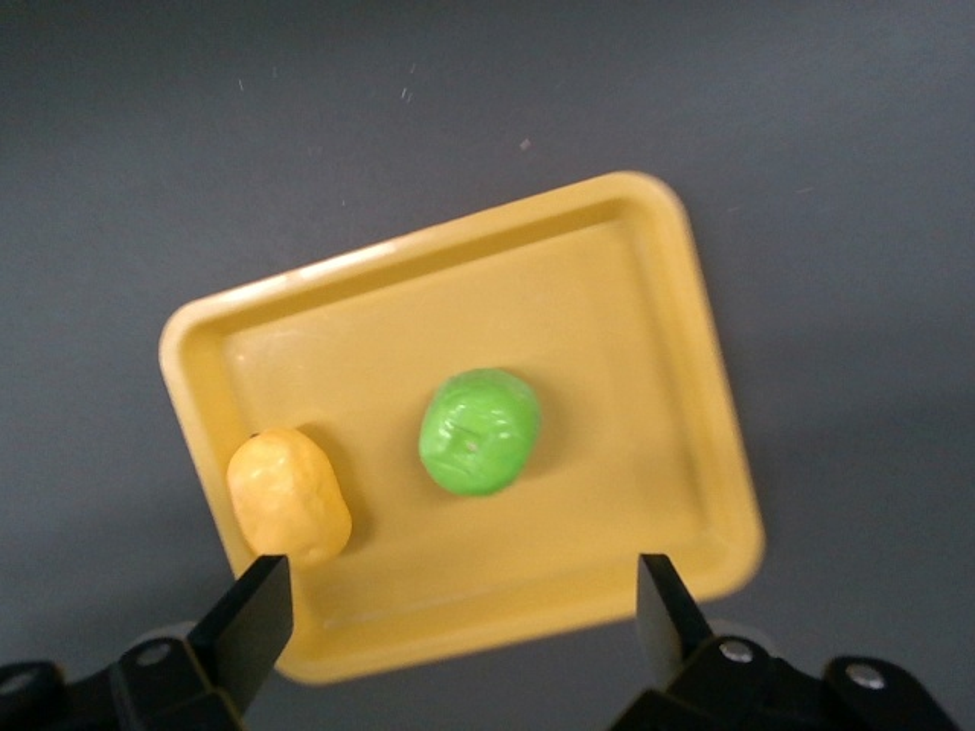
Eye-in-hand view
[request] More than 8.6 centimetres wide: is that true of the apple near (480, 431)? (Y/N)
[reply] N
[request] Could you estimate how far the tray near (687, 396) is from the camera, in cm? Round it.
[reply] Roughly 36 centimetres from the viewpoint.
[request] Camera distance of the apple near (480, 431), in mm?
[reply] Maybe 312 millimetres.
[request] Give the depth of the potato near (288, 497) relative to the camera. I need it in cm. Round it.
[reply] 34 centimetres from the camera.
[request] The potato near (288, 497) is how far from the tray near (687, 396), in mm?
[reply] Close to 246 millimetres.
